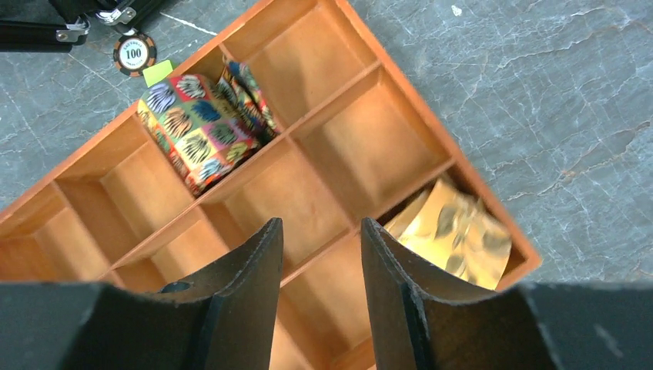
Measured from the camera, the spot at 232,352 is 66 mm away.
Measured from the camera, the spot at 496,80 is 264 mm away.
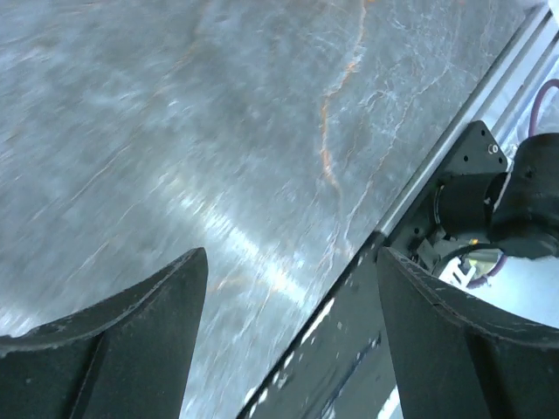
Measured from the camera, the spot at 80,328 is 77 mm away.
Measured from the camera, the spot at 211,202 is 279 mm away.
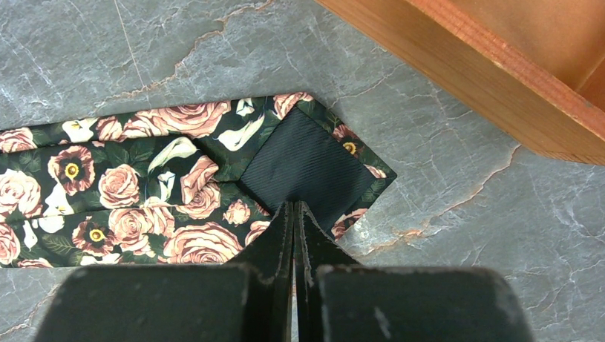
Measured from the camera, the spot at 471,214 is 152 mm away.
Measured from the camera, the spot at 31,300 is 165 mm away.
